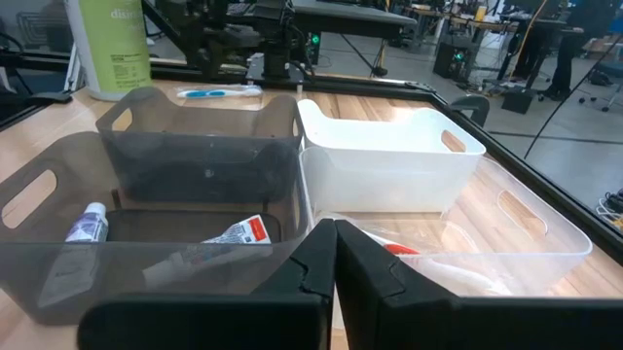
front-most of the spot at (580, 100), the spot at (602, 192):
The spot at (602, 192)
more distant of the spot at (110, 315) / the toothbrush at (219, 91):
The toothbrush at (219, 91)
the spot at (523, 124) range from camera:
3.64m
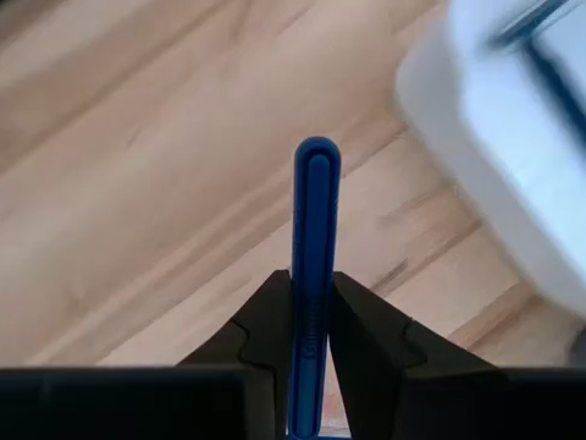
front-most of the spot at (144, 268), the slim blue toiletry stick at (316, 232):
The slim blue toiletry stick at (316, 232)
the spot at (434, 17) range from camera:
0.23m
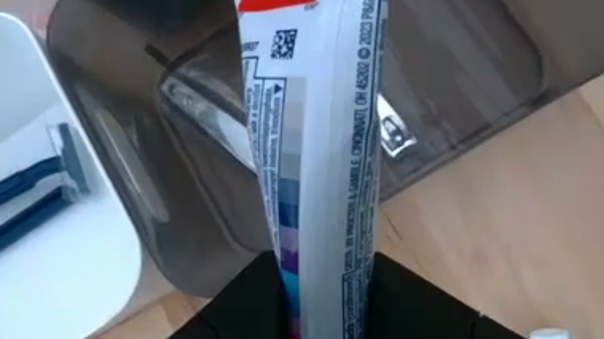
front-most of the white toothpaste tube at (311, 121), the white tray at (2, 74):
The white toothpaste tube
the spot at (537, 229) range from camera:
0.24m
